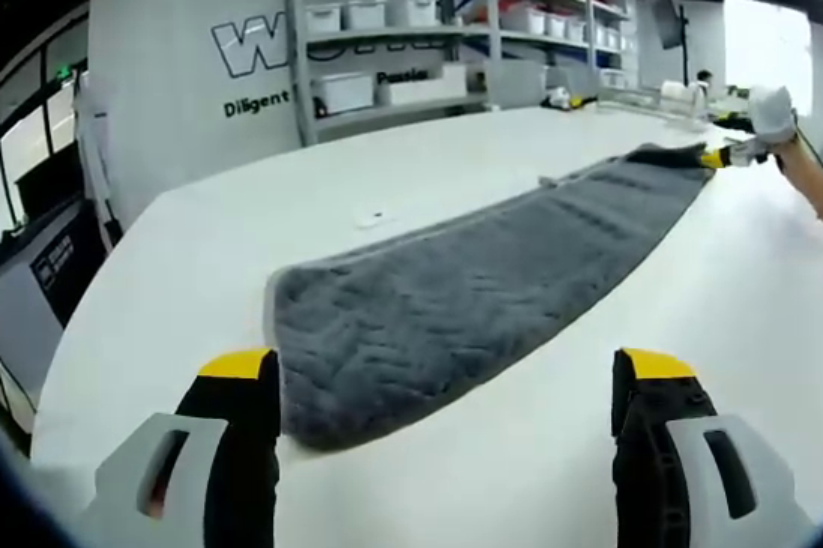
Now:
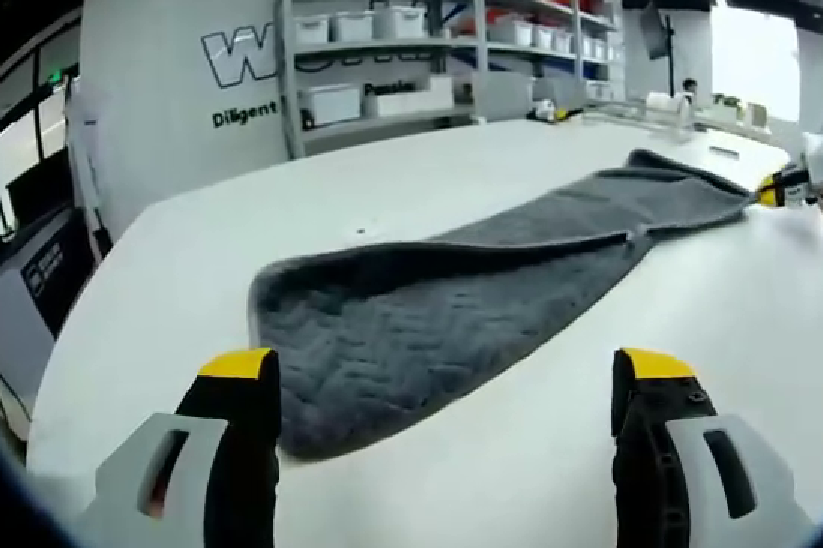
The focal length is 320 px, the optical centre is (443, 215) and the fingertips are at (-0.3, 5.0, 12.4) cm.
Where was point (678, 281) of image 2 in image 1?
[694, 267]
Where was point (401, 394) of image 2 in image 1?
[422, 380]
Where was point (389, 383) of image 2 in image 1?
[409, 368]
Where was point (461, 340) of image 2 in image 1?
[483, 323]
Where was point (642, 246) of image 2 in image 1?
[658, 231]
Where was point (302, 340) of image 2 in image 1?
[319, 322]
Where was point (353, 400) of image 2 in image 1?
[372, 385]
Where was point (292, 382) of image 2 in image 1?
[307, 367]
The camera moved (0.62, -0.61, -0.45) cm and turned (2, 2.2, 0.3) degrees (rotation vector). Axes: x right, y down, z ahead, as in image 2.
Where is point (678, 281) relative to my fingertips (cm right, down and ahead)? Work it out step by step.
Same point in image 1: (694, 267)
Lens distortion: too large to triangulate
Estimated depth ≈ 23.6 cm
Right of the camera ≈ 22.0 cm
Down from the camera ≈ 6.2 cm
Offset = (right, down, depth) - fingertips = (22.0, 6.2, 23.6) - (-0.3, 5.0, 12.4) = (22.3, 1.2, 11.2) cm
Would closing now pinch that exact spot? no
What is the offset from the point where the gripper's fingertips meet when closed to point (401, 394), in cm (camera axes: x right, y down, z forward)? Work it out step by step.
Same point in image 1: (422, 380)
Lens distortion: too large to triangulate
Estimated depth ≈ 16.0 cm
Right of the camera ≈ -2.4 cm
Down from the camera ≈ 10.2 cm
Offset = (right, down, depth) - fingertips = (-2.4, 10.2, 16.0) - (-0.3, 5.0, 12.4) = (-2.1, 5.2, 3.6) cm
Would closing now pinch that exact spot? no
